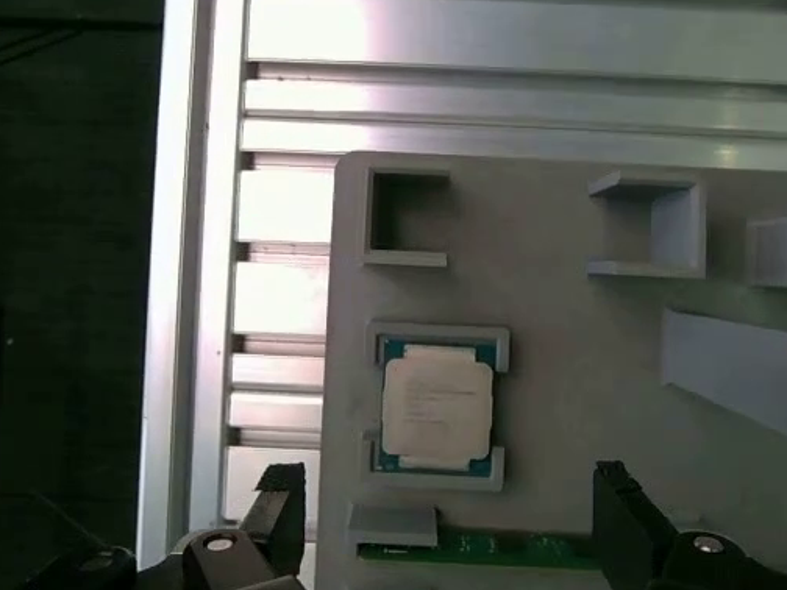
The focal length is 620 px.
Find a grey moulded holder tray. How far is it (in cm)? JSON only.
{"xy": [655, 206], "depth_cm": 25.9}
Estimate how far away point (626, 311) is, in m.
0.26
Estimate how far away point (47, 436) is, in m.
1.09
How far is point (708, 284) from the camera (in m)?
0.26
